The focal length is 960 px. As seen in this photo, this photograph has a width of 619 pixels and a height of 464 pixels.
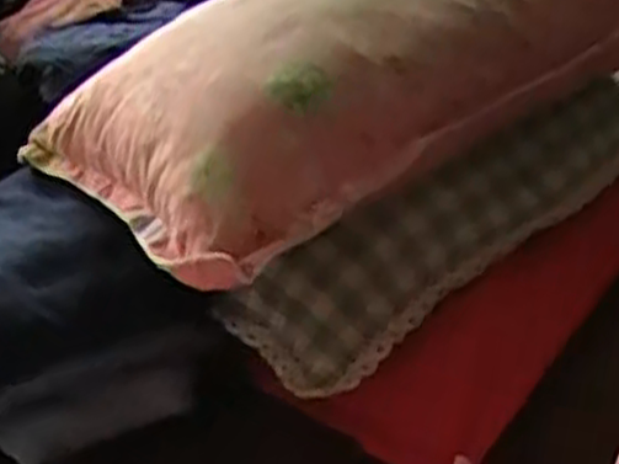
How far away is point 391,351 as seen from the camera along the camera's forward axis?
0.776 metres

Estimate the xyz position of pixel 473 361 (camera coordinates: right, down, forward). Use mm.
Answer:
(146, 116, 855)

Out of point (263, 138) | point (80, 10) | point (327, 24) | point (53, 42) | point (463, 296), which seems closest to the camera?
point (263, 138)

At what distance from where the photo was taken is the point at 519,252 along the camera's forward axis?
0.832 metres

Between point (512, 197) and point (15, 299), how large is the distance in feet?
1.382

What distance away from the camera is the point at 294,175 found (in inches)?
25.99

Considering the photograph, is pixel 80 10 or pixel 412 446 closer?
pixel 412 446

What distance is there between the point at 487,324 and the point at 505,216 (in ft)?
0.334

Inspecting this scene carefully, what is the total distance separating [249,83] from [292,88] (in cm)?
3.2

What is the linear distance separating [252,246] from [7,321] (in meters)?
0.213

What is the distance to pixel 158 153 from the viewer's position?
0.717m

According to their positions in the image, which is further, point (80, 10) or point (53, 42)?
point (80, 10)

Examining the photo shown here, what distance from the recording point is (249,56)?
714 mm

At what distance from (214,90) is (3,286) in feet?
0.704

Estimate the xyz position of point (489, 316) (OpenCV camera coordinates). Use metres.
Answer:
(0.161, 0.076, 0.854)

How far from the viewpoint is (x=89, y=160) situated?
820mm

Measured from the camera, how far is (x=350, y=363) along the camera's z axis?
76.0cm

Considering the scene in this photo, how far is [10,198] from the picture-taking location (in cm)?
84.6

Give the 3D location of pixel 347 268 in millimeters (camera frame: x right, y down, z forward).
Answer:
(31, 30, 774)

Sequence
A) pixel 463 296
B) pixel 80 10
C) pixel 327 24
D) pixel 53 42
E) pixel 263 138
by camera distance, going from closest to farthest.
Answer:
pixel 263 138 → pixel 327 24 → pixel 463 296 → pixel 53 42 → pixel 80 10

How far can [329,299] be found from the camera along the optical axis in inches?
30.43

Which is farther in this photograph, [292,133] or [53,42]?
[53,42]

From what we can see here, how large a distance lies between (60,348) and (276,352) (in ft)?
0.554
